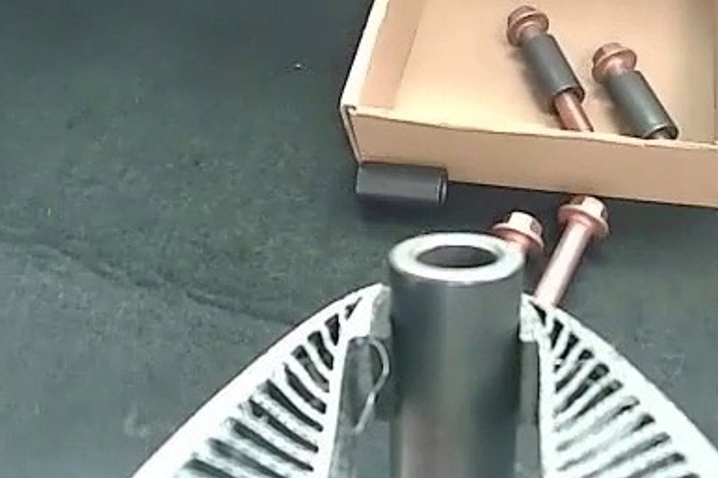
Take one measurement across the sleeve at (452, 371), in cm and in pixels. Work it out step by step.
Actual size: about 1.9 cm
Opposite edges: (393, 371), (519, 371)
Apparent size = 519 - 393 = 126 px
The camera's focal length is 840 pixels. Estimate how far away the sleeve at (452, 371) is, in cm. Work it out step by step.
Distance = focal length * actual size / apparent size = 840 * 1.9 / 126 = 12.7 cm
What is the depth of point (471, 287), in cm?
11.9
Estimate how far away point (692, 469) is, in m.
0.093
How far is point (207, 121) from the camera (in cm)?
40.1
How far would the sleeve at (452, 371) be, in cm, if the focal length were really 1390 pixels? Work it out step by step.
Distance = focal length * actual size / apparent size = 1390 * 1.9 / 126 = 21.0 cm
